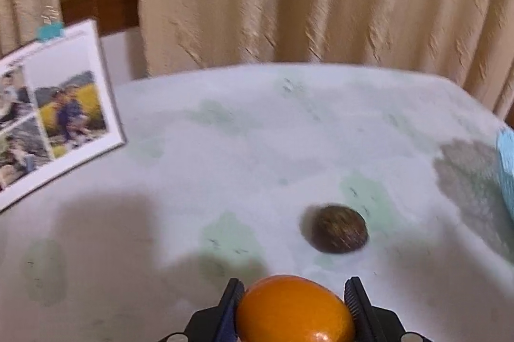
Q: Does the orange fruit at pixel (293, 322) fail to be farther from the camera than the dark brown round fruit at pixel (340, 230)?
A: yes
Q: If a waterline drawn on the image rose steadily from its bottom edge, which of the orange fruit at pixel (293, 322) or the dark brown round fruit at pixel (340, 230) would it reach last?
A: the dark brown round fruit
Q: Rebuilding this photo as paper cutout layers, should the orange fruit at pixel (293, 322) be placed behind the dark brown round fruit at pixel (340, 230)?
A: no
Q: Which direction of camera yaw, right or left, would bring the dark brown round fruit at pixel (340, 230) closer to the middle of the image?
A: right
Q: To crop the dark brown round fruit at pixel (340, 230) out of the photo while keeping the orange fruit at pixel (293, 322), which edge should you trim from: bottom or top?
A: top
